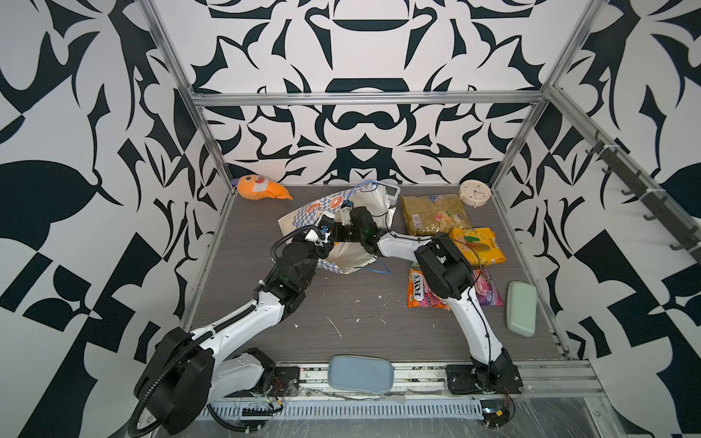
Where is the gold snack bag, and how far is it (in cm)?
(422, 214), 107.4 cm
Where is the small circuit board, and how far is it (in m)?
(495, 412), 0.716 m
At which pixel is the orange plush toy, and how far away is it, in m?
(249, 187), 1.124 m
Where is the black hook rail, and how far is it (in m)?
(688, 244), 0.514 m
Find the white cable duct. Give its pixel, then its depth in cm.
(248, 411), 73.5 cm
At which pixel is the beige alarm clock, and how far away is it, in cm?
(474, 193), 117.2 cm
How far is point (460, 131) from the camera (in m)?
1.079
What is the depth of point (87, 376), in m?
0.588
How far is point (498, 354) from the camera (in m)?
0.659
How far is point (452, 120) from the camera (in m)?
1.036
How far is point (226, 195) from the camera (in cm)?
128.1
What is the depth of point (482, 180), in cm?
121.2
